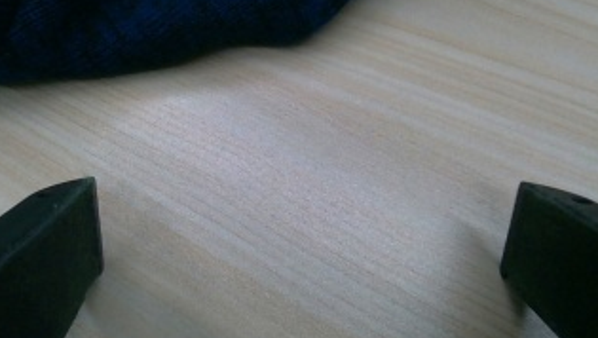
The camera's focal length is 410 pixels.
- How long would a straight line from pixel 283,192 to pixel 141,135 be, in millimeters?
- about 43 mm
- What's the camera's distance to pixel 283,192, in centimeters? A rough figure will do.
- about 11 cm
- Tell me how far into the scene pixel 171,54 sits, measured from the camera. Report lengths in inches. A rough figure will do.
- about 5 in
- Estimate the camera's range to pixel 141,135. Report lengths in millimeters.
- about 112 mm
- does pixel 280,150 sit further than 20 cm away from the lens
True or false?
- false
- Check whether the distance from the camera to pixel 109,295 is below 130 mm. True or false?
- true
